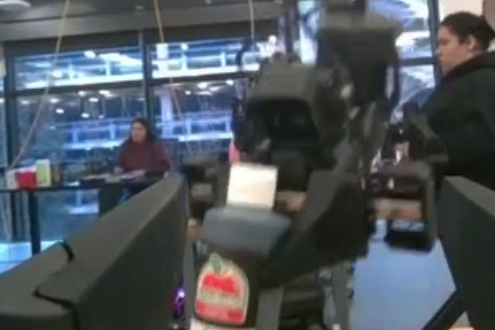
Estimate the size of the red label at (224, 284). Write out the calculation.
Physical size ≈ 3.3 cm
Edge pixels: (221, 323), (226, 259)
Size in pixels = √((226 − 221)² + (323 − 259)²) = 64 px
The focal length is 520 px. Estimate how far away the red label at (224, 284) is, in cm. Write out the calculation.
Distance = focal length × physical size / size in pixels = 520 × 3.3 / 64 = 26.8 cm
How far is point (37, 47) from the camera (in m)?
4.67
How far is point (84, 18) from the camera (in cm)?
468.0
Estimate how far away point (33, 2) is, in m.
4.70
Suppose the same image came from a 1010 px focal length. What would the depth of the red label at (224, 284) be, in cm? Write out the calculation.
Distance = focal length × physical size / size in pixels = 1010 × 3.3 / 64 = 52.1 cm
